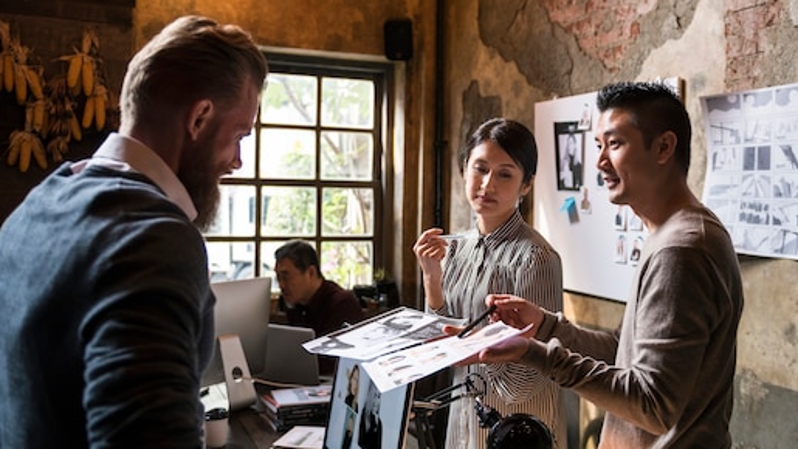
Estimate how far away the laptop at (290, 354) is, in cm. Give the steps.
Opposite edges: (289, 325), (289, 384)
True size ≈ 23.6 cm
Size in pixels = 384 - 325 = 59 px
Focal length ≈ 750 px
Depth = focal length × true size / size in pixels = 750 × 23.6 / 59 = 300.0 cm
